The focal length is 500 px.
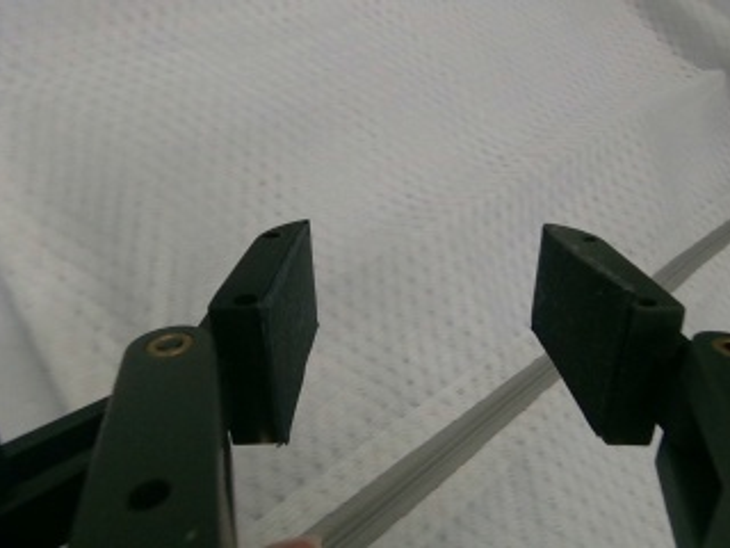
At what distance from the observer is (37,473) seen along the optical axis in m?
0.07

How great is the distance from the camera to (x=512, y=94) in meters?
0.25

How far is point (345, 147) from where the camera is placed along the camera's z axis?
0.20 metres

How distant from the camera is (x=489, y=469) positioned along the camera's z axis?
0.523 ft

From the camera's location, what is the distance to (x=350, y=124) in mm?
211

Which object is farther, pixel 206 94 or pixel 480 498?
pixel 206 94

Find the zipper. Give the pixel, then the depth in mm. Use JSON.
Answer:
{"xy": [480, 412], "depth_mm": 167}

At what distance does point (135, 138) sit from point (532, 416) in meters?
0.17

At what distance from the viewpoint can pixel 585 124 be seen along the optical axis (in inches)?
9.74

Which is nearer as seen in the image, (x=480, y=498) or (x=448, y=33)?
(x=480, y=498)

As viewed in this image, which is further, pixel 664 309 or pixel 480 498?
pixel 480 498

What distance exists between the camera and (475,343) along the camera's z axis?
0.18 meters

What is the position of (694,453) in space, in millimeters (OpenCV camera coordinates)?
(47, 26, 68)

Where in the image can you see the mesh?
[366,113]

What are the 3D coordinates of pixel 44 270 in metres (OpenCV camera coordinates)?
(-0.098, -0.001, 0.156)

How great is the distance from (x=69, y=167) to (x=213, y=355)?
13.6 cm

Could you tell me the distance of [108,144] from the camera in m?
0.18

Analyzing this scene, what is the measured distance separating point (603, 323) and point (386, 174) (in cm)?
13.3

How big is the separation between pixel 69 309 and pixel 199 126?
0.08 meters
